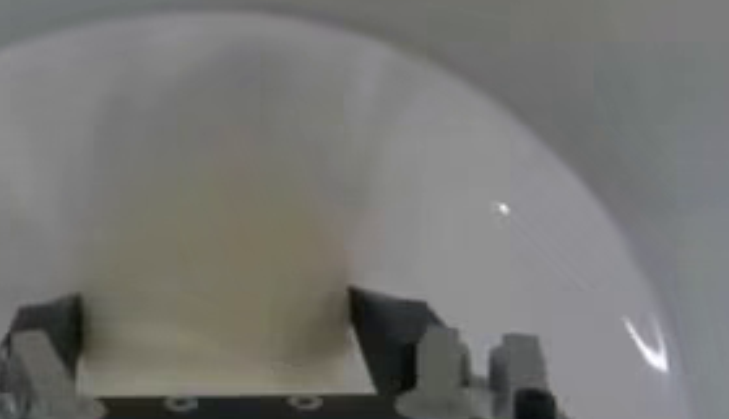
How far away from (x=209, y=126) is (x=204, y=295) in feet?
0.156

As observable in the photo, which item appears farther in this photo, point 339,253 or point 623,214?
point 623,214

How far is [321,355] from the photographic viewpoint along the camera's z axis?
0.876ft

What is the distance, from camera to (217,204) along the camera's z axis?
0.239 meters

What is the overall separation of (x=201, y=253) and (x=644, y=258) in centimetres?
15.9

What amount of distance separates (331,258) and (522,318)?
0.213 feet

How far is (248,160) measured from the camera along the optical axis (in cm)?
23.9

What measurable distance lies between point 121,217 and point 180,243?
18mm

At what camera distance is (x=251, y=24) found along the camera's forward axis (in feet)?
0.738

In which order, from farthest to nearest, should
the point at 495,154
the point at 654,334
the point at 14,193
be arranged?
the point at 654,334 > the point at 495,154 > the point at 14,193

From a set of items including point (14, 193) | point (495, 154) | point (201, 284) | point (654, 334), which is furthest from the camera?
point (654, 334)

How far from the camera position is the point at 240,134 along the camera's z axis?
235mm

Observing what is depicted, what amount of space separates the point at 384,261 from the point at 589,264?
0.209 feet

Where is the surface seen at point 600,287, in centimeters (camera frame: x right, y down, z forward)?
(6.9, 2.3, 28.5)

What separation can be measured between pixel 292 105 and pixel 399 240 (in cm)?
5.5

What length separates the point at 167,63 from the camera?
0.216 m

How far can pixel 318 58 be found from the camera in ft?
0.770

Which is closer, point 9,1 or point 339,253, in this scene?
point 9,1

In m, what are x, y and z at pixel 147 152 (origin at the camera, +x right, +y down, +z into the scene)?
(-0.058, -0.015, 0.225)

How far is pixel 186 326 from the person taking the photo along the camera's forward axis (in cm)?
23.9

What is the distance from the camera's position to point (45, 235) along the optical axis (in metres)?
0.220

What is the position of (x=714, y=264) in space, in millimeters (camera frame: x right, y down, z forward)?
(118, 18, 332)

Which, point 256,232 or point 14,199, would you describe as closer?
point 14,199
